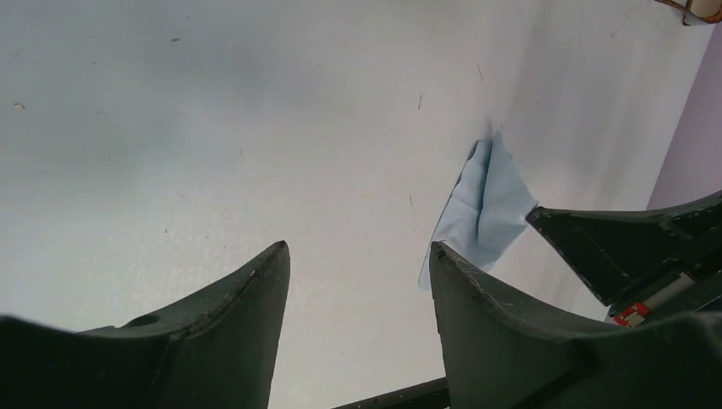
- farther object (the spot at (558, 141) | the spot at (226, 363)): the spot at (558, 141)
- 3D distance between the spot at (226, 363) and the spot at (691, 150): 860 mm
- point-to-point distance the spot at (356, 384)–the spot at (198, 140): 222 mm
- the spot at (356, 384) observed depth: 290 mm
- the spot at (65, 336) z-depth: 41 mm
